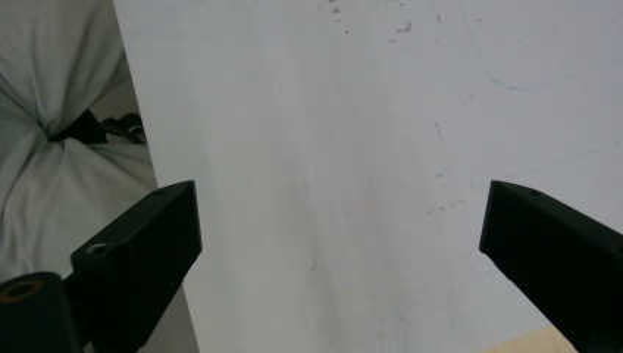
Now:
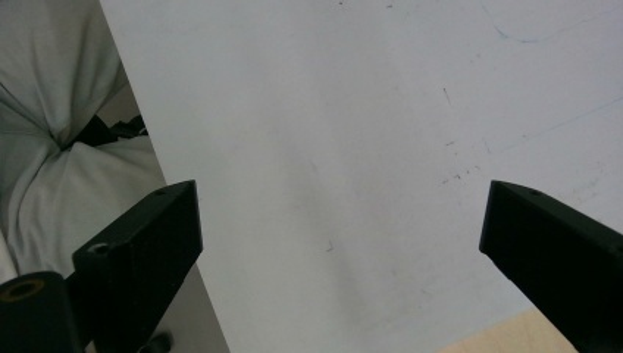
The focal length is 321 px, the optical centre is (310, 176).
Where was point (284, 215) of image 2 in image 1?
[272, 230]
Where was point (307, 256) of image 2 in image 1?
[291, 273]
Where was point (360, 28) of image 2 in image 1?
[363, 58]
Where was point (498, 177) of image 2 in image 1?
[480, 212]
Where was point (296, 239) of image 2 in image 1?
[281, 254]
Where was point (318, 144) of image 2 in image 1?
[312, 164]
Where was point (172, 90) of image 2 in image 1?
[175, 96]
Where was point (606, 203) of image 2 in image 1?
hidden
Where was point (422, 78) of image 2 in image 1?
[417, 111]
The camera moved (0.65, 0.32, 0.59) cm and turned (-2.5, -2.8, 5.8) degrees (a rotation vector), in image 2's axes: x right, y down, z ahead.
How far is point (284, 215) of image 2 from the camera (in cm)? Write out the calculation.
Match in image 1: (272, 230)
Lens distortion: small
Corrected for the turn = (272, 230) rotated by (2.5, 2.8, -5.8) degrees = (293, 218)
Shift in x = 293 − 284 = 9 px, too small to triangulate
Depth by eye ≈ 25.3 cm
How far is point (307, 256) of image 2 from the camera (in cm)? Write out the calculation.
Match in image 1: (291, 273)
Lens distortion: small
Corrected for the turn = (291, 273) rotated by (2.5, 2.8, -5.8) degrees = (316, 258)
Shift in x = 316 − 307 = 9 px, too small to triangulate
Depth by eye ≈ 25.0 cm
